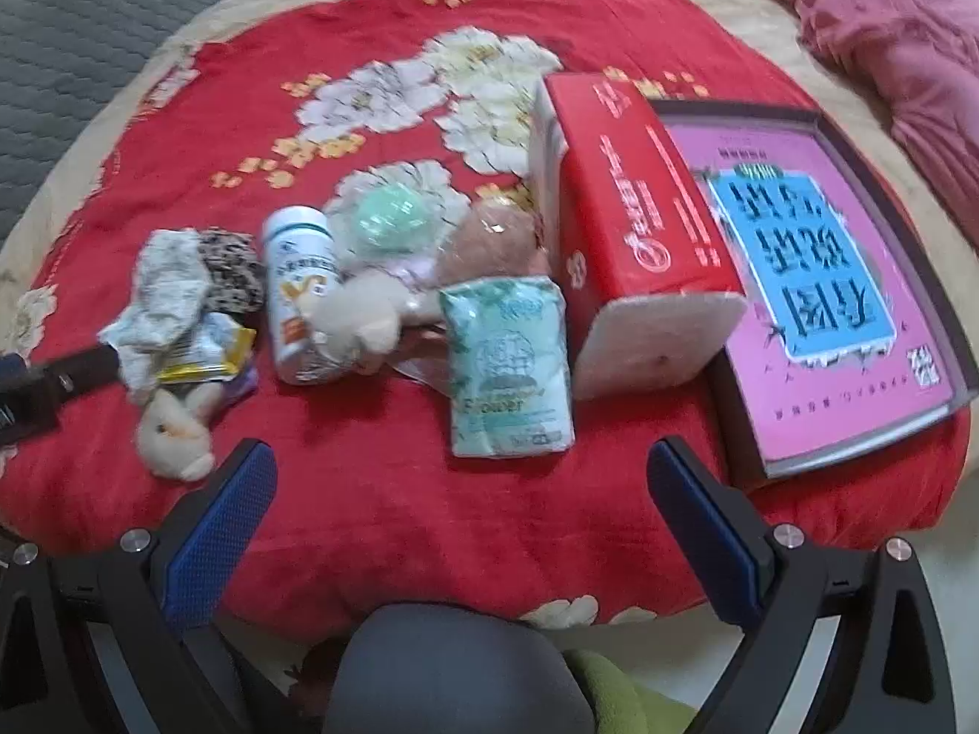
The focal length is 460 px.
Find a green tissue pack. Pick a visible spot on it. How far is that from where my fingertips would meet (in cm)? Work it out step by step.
Where the fingertips would meet: at (468, 434), depth ~ 12.9 cm
Green tissue pack: at (511, 370), depth ~ 18.9 cm
Ahead = object depth - fingertip depth = 18.9 - 12.9 = 6.0 cm
Right of the fingertips ~ 1.8 cm
Down from the fingertips ~ -1.1 cm
Distance = sqrt(ahead**2 + right**2 + down**2) = sqrt(6.0**2 + 1.8**2 + (-1.1)**2) = 6.4 cm
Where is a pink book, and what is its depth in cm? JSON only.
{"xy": [833, 274], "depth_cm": 23.6}
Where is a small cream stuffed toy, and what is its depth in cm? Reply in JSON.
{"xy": [174, 437], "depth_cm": 21.6}
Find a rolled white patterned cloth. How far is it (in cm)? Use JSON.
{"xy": [163, 296], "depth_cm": 23.1}
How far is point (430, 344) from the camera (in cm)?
24.5
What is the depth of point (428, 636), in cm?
17.1
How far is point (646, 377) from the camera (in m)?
0.22
